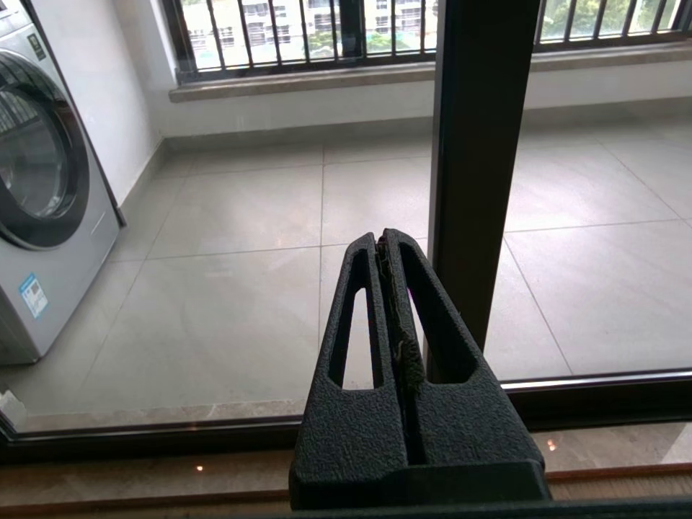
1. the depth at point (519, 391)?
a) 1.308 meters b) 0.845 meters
b) 0.845 meters
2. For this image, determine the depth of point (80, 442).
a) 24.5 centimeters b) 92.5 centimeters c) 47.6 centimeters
b) 92.5 centimeters
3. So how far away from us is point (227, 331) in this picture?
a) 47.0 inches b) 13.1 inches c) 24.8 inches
a) 47.0 inches
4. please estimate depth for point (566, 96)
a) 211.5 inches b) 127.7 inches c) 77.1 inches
c) 77.1 inches
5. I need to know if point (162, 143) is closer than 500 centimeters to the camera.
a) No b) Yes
b) Yes
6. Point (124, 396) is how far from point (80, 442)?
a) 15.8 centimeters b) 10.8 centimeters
a) 15.8 centimeters
